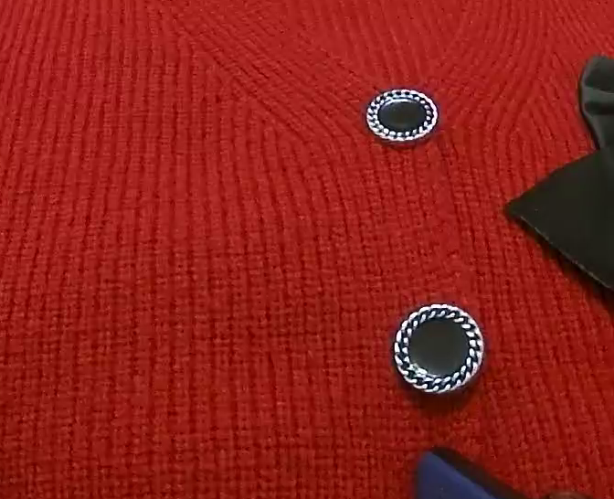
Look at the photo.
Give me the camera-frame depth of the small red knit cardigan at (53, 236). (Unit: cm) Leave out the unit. 16.7
